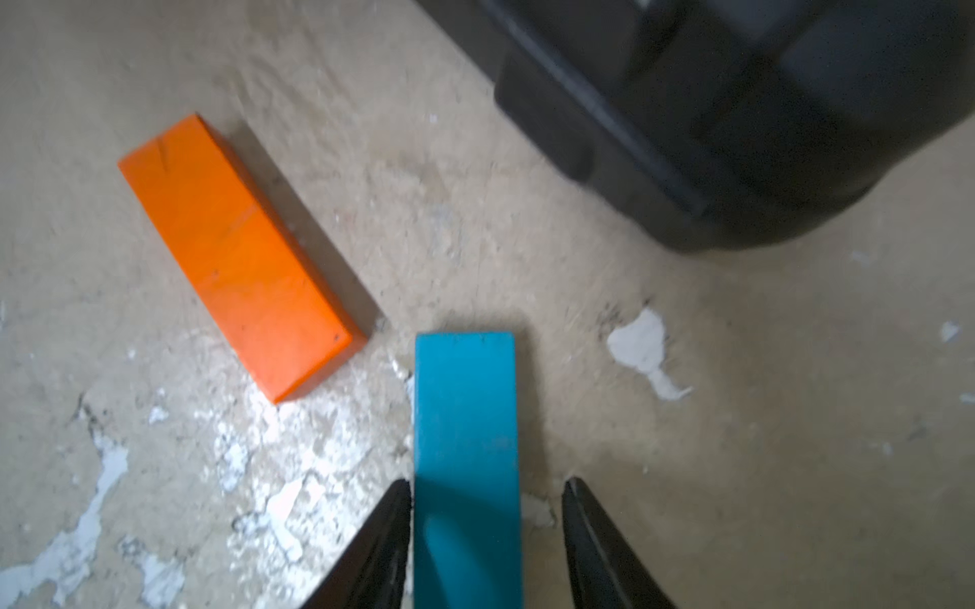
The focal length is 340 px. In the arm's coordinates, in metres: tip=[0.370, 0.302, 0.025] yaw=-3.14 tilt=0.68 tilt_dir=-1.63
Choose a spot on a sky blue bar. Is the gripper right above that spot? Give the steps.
Sky blue bar: pixel (465, 510)
Spot straight below the gripper: (486, 499)
Offset right in the picture ≈ -0.005 m
Offset up in the picture ≈ -0.002 m
Picture right, in the arm's axes = (cos(yaw), sin(yaw)) = (cos(-3.14), sin(-3.14)) = (-1.000, -0.002)
Picture up, in the arm's axes = (-sin(yaw), cos(yaw)) = (0.002, -1.000)
Move = offset right × picture right + offset up × picture up = -0.005 × (-1.000, -0.002) + (-0.002) × (0.002, -1.000) = (0.005, 0.002) m
Goal = tip + move = (0.370, 0.302) + (0.005, 0.002) = (0.375, 0.304) m
Length of the move = √(0.005² + 0.002²) = 0.005 m
Lined up (within 0.02 m)? 0.005 < 0.02, so yes
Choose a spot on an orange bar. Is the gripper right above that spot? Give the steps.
Orange bar: pixel (292, 335)
Spot straight below the gripper: (486, 499)
Offset right in the picture ≈ -0.057 m
Offset up in the picture ≈ 0.041 m
Picture right, in the arm's axes = (cos(yaw), sin(yaw)) = (cos(-3.14), sin(-3.14)) = (-1.000, -0.002)
Picture up, in the arm's axes = (-sin(yaw), cos(yaw)) = (0.002, -1.000)
Move = offset right × picture right + offset up × picture up = -0.057 × (-1.000, -0.002) + 0.041 × (0.002, -1.000) = (0.057, -0.041) m
Goal = tip + move = (0.370, 0.302) + (0.057, -0.041) = (0.427, 0.261) m
Length of the move = √(0.057² + (-0.041)²) = 0.070 m
Lined up (within 0.02 m)? 0.070 ≥ 0.02, so no
